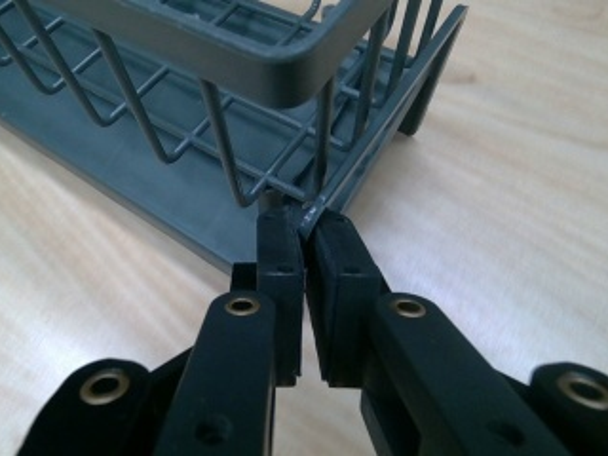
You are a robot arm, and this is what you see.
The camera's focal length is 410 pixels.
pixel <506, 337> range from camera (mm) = 142
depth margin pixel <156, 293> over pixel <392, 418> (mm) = 81
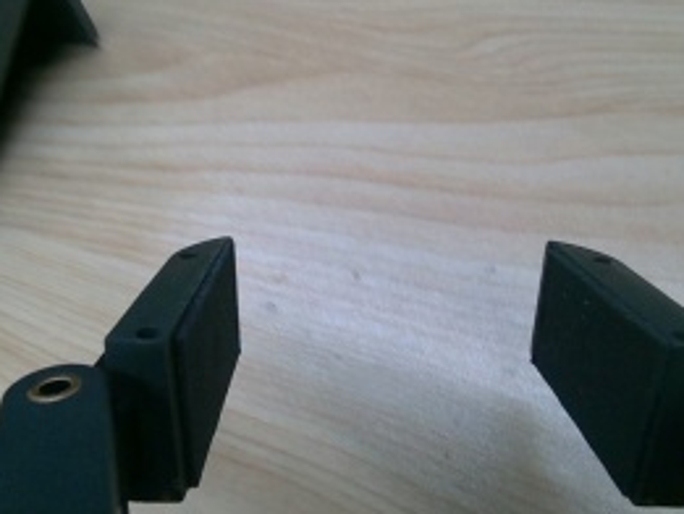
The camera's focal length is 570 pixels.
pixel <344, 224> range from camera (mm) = 154
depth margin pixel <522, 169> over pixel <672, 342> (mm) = 86
